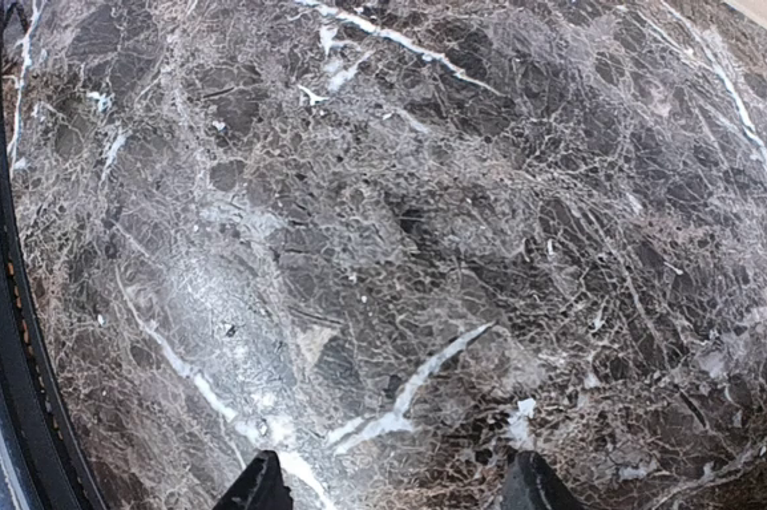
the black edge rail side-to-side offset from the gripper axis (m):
left: 0.166
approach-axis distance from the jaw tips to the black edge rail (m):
0.044
